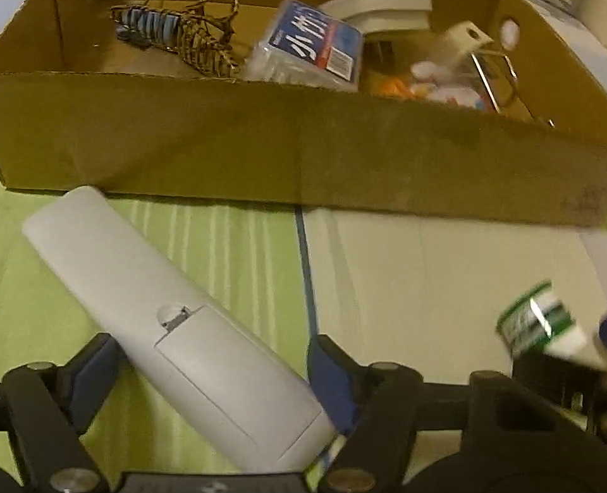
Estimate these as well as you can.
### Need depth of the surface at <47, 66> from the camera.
21.6 cm.

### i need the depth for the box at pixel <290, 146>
18.5 cm.

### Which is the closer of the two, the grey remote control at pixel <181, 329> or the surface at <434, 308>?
The grey remote control at pixel <181, 329>.

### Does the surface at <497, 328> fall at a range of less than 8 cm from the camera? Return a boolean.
False

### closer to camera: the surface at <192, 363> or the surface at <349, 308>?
The surface at <192, 363>.

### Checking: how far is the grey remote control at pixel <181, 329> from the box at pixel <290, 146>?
8.3 cm.

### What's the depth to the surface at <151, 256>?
17.7 cm.

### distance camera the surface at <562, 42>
27.8 cm.

